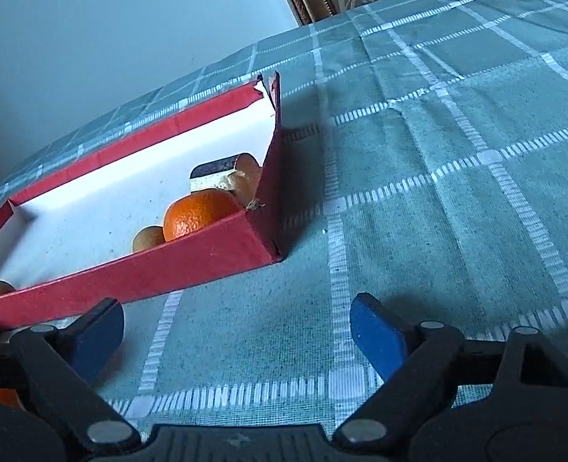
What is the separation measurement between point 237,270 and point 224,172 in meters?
0.058

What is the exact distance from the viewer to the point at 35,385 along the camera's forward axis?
0.066 meters

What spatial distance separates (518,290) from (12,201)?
471 mm

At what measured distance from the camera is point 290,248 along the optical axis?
22.0 centimetres

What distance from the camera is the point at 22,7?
724 mm

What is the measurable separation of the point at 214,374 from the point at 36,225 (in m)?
0.324

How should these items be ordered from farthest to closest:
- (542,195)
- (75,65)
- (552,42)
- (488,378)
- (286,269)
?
(75,65) > (552,42) > (286,269) > (542,195) > (488,378)

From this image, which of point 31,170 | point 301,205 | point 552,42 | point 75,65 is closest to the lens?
point 301,205

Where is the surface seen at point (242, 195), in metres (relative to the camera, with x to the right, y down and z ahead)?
(-0.023, -0.020, 0.239)

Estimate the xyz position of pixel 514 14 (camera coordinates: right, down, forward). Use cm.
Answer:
(23.4, -20.5, 34.5)

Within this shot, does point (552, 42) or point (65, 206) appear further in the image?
point (65, 206)

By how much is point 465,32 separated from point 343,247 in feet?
0.943

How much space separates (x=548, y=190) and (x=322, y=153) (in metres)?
0.150

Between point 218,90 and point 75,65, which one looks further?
point 75,65

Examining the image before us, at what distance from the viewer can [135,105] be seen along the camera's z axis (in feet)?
2.173

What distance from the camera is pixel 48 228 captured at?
14.72 inches

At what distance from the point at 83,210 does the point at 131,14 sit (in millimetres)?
626

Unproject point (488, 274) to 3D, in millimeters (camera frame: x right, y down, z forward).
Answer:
(80, 18, 156)

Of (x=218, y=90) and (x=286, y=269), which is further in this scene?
(x=218, y=90)

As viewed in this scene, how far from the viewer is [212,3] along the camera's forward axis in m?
0.816

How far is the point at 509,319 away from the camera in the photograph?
137 millimetres

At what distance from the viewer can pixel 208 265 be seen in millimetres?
214

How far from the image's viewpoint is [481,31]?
0.342 m
